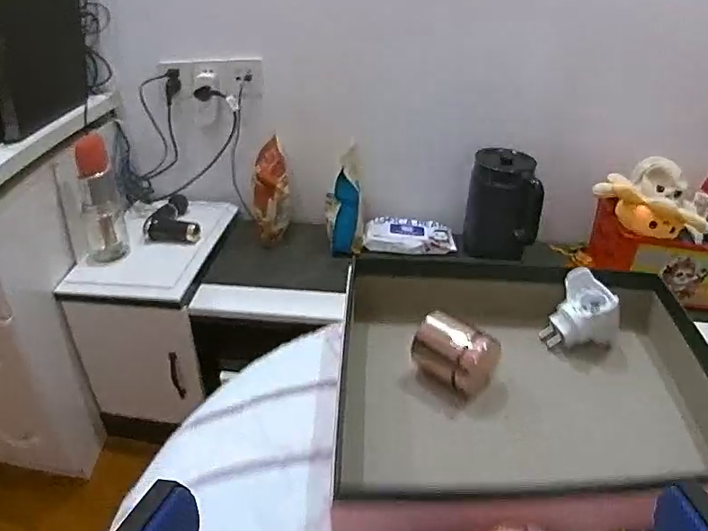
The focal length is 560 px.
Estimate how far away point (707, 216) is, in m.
1.17
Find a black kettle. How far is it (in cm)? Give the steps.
Position in the image: (502, 202)
Endpoints: (467, 199), (542, 210)
Span in the image = √((542 - 467)² + (210 - 199)²) = 76 px
Actual span ≈ 15.8 cm
Distance = focal length · actual span / span in the image = 560 · 15.8 / 76 = 116.4 cm
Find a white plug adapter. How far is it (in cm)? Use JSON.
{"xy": [583, 312], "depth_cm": 44.9}
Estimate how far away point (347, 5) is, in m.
1.00
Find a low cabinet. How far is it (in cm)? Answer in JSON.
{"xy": [291, 265], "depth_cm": 112.0}
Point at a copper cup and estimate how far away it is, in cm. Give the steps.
Position in the image: (454, 350)
Endpoints: (416, 330), (492, 378)
Span in the image = √((492 - 416)² + (378 - 330)²) = 90 px
Actual span ≈ 6.6 cm
Distance = focal length · actual span / span in the image = 560 · 6.6 / 90 = 41.1 cm
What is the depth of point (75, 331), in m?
1.00
